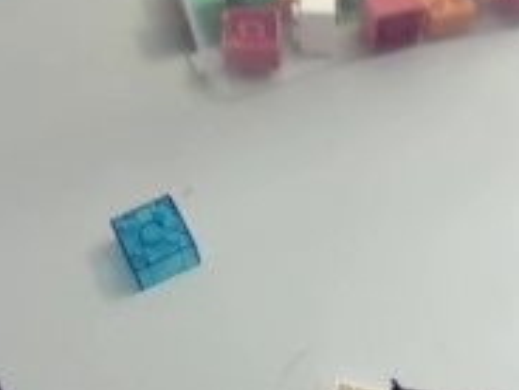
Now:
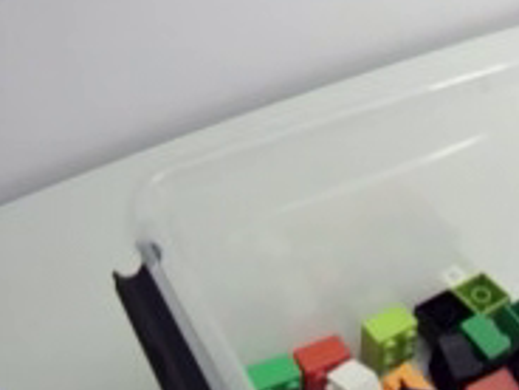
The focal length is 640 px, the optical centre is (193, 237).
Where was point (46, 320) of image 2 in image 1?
out of view
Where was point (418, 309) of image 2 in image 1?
out of view
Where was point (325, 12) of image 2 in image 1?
out of view
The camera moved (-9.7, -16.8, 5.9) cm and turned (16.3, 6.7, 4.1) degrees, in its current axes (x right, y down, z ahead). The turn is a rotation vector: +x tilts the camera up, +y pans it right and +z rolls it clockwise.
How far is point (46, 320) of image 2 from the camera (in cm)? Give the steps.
Match in image 1: out of view, so can't triangulate
Depth: about 45.5 cm
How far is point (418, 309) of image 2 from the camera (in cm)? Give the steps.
Match in image 1: out of view, so can't triangulate
Depth: about 40.2 cm
